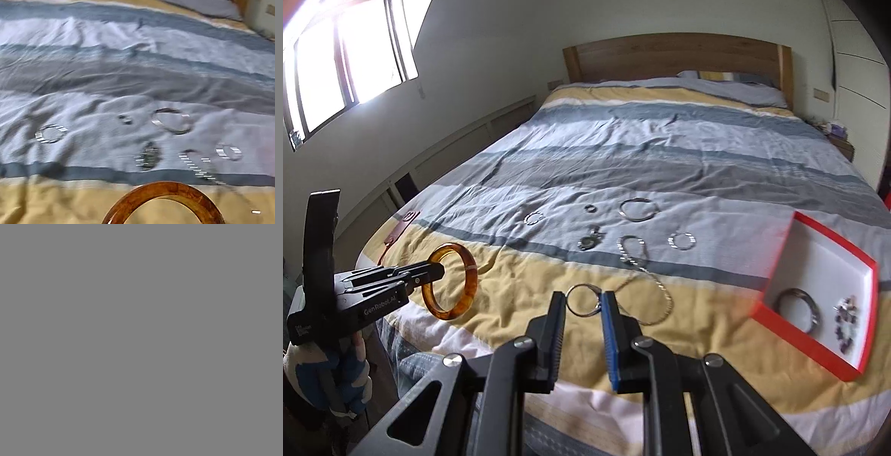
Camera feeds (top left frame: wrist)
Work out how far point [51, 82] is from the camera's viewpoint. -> approximately 48 centimetres
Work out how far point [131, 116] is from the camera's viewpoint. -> approximately 42 centimetres
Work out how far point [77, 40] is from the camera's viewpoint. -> approximately 71 centimetres
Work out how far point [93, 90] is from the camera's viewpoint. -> approximately 47 centimetres
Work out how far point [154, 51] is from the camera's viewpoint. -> approximately 72 centimetres
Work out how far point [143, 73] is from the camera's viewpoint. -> approximately 57 centimetres
